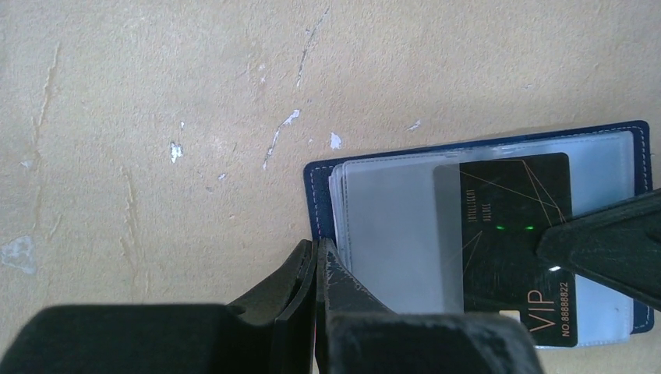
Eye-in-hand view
Let me check the distance from the point at column 26, row 214 to the point at column 432, row 302. Measure in mm. Format: JSON

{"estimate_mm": 188}

If you measured straight from the point at column 330, row 220 to the point at column 153, row 216 with a ruler, what would you get? Measure in mm. Format: JSON

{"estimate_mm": 80}

The point at column 169, row 280 from the point at column 64, row 185, distance? Measure in mm. Format: JSON

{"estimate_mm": 62}

Give me the range from the camera to the point at column 390, row 199. Measure in mm. Format: JSON

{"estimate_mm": 153}

In this picture, how far from the camera is the point at column 26, row 214? Measure in mm. Format: JSON

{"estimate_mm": 148}

